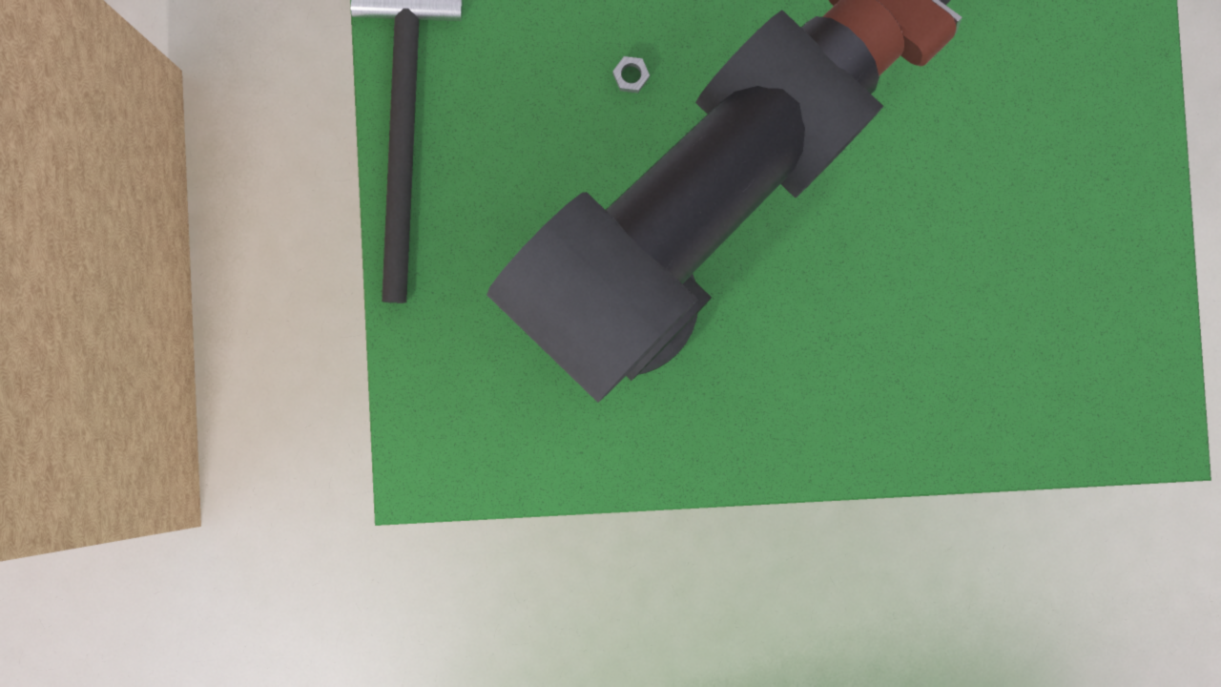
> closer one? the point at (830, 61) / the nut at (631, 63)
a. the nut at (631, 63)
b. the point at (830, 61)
b
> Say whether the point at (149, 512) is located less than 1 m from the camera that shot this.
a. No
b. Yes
a
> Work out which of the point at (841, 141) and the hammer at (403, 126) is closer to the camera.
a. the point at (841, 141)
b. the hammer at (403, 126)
a
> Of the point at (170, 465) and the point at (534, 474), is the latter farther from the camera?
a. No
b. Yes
a
